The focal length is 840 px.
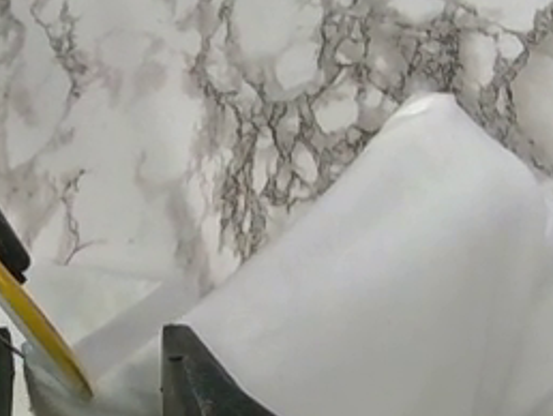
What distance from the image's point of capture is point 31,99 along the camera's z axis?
1.717 ft

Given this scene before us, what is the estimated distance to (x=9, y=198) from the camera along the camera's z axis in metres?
0.477

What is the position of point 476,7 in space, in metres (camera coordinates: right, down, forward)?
(0.094, -0.096, 0.431)

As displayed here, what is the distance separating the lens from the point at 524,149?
0.375 metres

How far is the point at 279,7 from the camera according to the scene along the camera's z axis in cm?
48.3

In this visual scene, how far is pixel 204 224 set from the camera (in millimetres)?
412

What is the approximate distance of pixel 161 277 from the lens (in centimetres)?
40.3

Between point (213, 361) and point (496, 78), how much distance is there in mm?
308

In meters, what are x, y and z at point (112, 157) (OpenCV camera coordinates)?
(-0.091, -0.028, 0.464)

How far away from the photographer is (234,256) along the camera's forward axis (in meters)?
0.395

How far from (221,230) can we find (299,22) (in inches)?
5.27

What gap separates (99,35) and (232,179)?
0.173 metres

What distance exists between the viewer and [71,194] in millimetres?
458

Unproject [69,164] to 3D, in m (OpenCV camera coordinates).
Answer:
(-0.118, -0.025, 0.474)

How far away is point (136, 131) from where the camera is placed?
469mm
